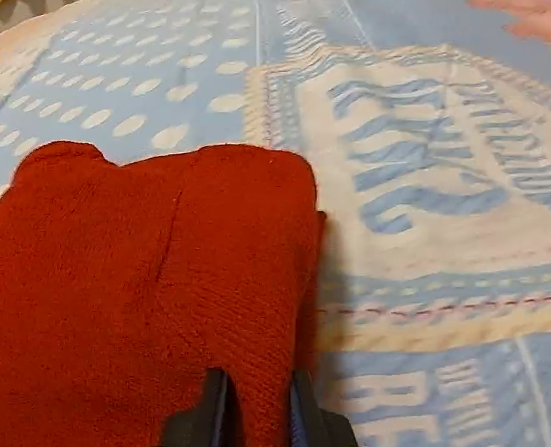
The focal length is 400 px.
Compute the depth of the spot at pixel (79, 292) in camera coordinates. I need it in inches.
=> 6.1 inches
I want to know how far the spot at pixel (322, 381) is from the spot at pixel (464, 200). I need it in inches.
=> 5.4 inches
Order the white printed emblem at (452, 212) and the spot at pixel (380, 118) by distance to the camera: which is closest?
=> the white printed emblem at (452, 212)
